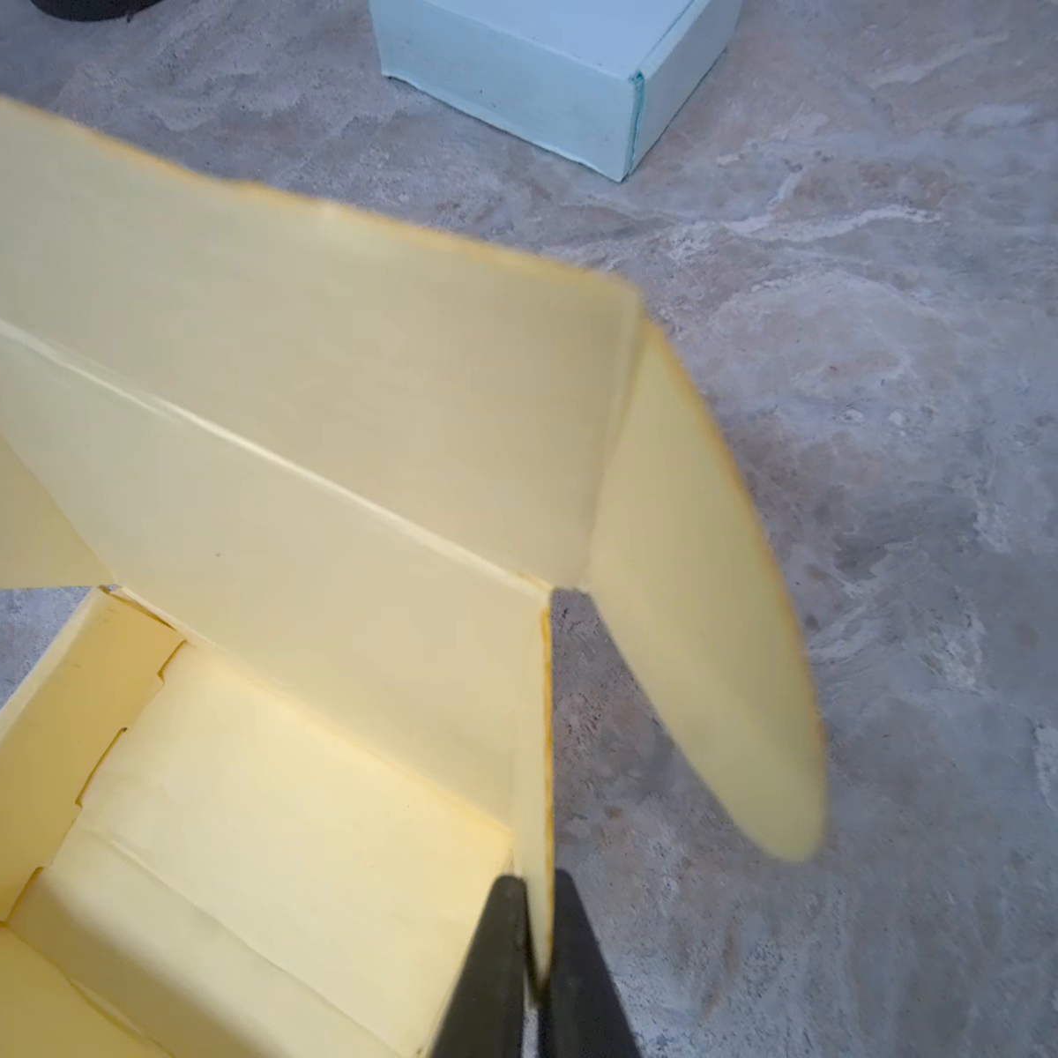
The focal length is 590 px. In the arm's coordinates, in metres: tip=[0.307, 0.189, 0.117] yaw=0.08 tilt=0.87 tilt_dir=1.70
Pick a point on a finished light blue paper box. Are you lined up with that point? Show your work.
Finished light blue paper box: at (582, 75)
Where the gripper would land if lowered vertically: (532, 874)
Gap right in the image ≈ 0.028 m
Gap up in the image ≈ 0.295 m
Image right, in the arm's axes = (cos(yaw), sin(yaw)) = (cos(0.08), sin(0.08)) = (0.997, 0.080)
Image up, in the arm's axes = (-sin(yaw), cos(yaw)) = (-0.080, 0.997)
Move = gap right × image right + gap up × image up = 0.028 × (0.997, 0.080) + 0.295 × (-0.080, 0.997) = (0.004, 0.296) m
Goal = tip + move = (0.307, 0.189) + (0.004, 0.296) = (0.311, 0.485) m
Distance to move = √(0.004² + 0.296²) = 0.296 m
Lined up (within 0.02 m)? 0.296 ≥ 0.02, so no
